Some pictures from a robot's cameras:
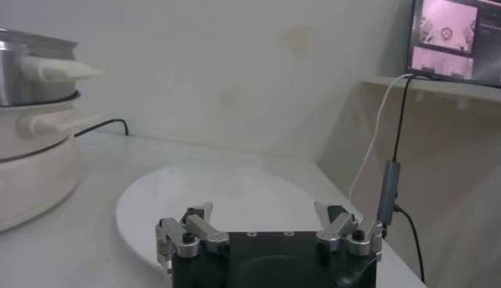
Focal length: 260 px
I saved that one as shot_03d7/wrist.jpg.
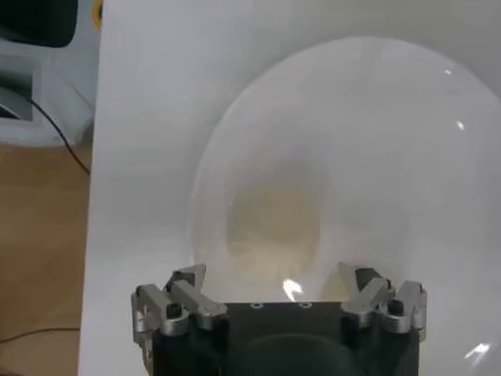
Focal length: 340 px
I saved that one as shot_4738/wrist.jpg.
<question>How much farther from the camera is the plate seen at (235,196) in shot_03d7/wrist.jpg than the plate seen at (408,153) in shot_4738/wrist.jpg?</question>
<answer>164 mm.</answer>
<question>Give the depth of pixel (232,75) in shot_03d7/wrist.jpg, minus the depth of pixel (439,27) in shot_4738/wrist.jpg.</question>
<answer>371 mm.</answer>
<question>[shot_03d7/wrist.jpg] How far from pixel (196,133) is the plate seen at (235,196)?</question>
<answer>304 mm.</answer>
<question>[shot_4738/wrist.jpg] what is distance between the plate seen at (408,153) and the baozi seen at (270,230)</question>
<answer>145 mm.</answer>
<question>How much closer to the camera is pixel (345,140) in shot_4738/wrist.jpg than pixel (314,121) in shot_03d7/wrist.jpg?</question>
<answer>442 mm.</answer>
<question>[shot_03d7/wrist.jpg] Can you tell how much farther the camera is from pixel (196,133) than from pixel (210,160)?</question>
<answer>95 mm.</answer>
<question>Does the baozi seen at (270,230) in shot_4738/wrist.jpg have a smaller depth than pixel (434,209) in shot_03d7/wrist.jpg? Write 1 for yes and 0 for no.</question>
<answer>1</answer>
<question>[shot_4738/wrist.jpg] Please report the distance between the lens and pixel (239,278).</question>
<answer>297 mm.</answer>
